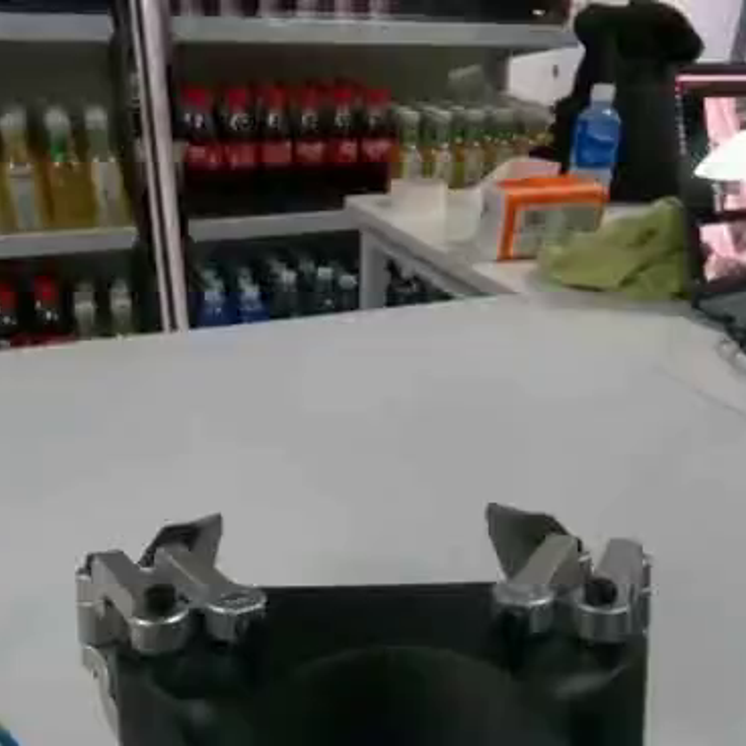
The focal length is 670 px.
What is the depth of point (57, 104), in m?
1.471
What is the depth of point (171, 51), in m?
1.112
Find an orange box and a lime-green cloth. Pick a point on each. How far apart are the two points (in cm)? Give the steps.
Orange box: at (540, 207), depth ≈ 84.4 cm
Lime-green cloth: at (625, 260), depth ≈ 73.6 cm
Offset in the image plane ≈ 10.6 cm
Depth offset = 84.4 - 73.6 = 10.8 cm
Total distance = sqrt(offset in the image plane^2 + depth offset^2) = sqrt(10.6^2 + 10.8^2) = 15.1 cm
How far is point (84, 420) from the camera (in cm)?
47.6
